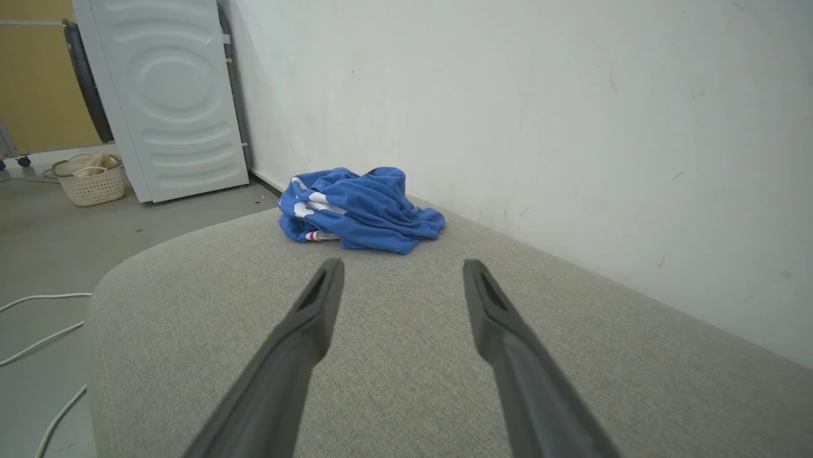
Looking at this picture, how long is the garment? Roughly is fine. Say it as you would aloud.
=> Nine inches.
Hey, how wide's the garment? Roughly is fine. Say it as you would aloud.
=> Four inches.
